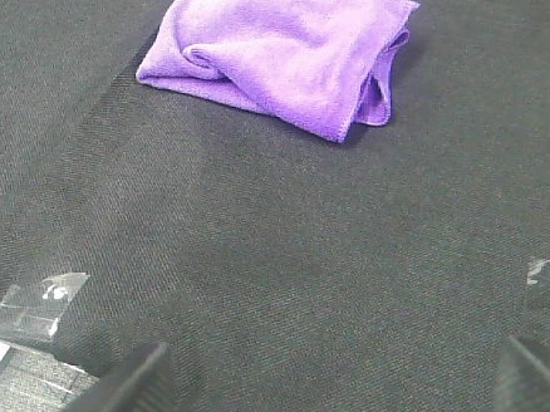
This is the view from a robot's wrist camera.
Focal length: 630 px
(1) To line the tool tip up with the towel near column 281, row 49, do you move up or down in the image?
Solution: up
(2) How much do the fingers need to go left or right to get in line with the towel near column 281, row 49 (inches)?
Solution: left by 1.1
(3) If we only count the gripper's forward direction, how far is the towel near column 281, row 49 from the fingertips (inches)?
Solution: 15.1
